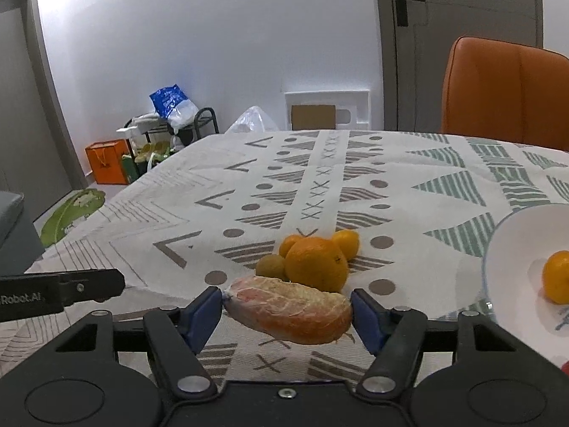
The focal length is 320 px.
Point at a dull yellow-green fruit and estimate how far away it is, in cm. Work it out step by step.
Pixel: (272, 266)
Edge pixels: (256, 263), (285, 268)
Size in the image = √((285 - 256)² + (268 - 263)²) = 29 px
True size ≈ 2.1 cm
Distance = focal length · true size / size in the image = 320 · 2.1 / 29 = 23.2 cm
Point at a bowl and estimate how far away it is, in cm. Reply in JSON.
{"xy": [510, 234], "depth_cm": 18.4}
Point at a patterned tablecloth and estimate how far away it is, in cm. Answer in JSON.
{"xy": [362, 175], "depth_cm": 33.8}
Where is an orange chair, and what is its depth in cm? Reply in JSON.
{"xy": [519, 95], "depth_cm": 54.6}
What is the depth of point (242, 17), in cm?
147.0
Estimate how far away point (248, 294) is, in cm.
12.6
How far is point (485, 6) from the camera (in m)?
1.05
